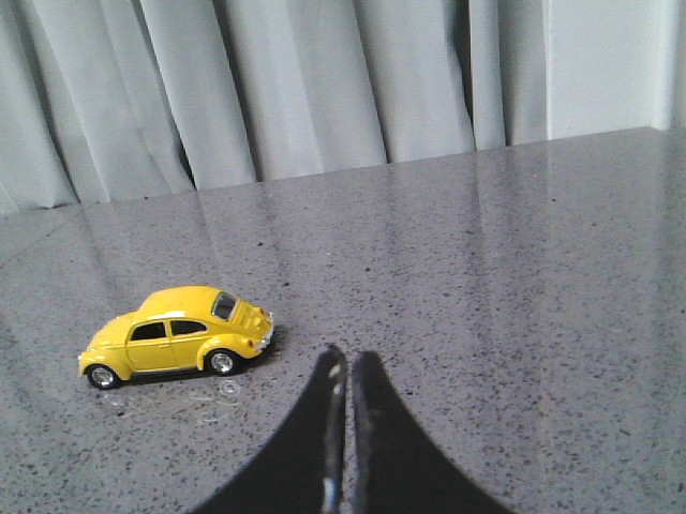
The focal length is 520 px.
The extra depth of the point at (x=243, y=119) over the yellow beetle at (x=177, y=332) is 37 centimetres.
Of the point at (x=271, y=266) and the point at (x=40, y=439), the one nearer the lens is the point at (x=40, y=439).
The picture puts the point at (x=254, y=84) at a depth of 64 centimetres.
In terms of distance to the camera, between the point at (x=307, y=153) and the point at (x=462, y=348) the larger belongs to the point at (x=307, y=153).
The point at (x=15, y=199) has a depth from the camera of 70 centimetres.
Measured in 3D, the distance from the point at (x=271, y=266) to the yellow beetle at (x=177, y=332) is 14 centimetres.
